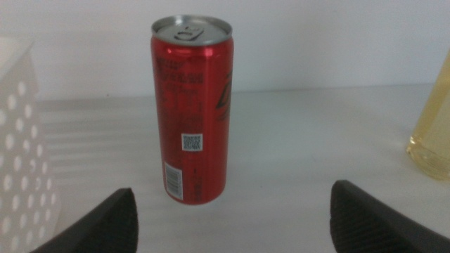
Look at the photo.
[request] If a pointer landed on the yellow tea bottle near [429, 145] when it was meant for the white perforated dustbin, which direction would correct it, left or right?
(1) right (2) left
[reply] (2)
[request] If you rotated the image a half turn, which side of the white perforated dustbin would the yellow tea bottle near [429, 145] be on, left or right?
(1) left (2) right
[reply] (1)
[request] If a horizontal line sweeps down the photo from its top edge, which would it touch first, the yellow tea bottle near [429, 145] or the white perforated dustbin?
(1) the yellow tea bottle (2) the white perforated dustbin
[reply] (1)
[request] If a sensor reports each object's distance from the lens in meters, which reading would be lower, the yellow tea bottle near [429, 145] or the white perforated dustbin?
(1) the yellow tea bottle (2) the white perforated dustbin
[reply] (2)
